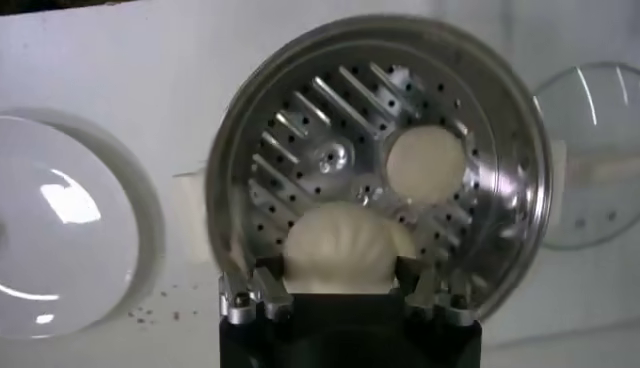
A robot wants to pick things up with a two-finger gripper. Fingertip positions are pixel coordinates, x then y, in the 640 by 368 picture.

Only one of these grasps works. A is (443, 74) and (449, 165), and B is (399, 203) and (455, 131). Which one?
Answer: B

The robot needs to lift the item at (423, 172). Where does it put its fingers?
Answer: [[403, 204], [442, 122]]

